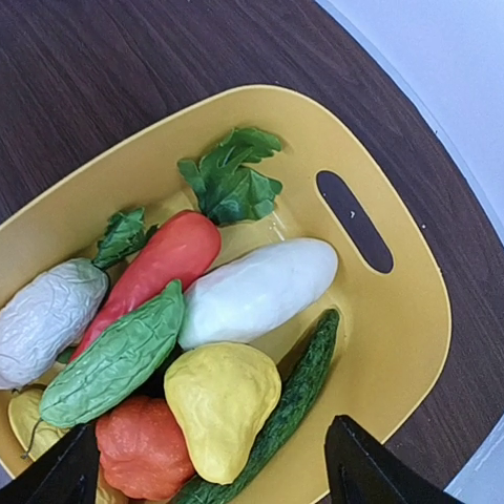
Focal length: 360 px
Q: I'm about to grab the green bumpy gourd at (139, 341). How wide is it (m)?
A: 0.04 m
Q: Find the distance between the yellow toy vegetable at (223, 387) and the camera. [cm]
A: 19 cm
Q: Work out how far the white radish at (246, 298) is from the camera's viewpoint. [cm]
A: 22 cm
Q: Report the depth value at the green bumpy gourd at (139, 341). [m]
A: 0.20 m
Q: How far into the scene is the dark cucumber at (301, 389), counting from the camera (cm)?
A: 23 cm
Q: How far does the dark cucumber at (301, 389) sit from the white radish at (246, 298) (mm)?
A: 78 mm
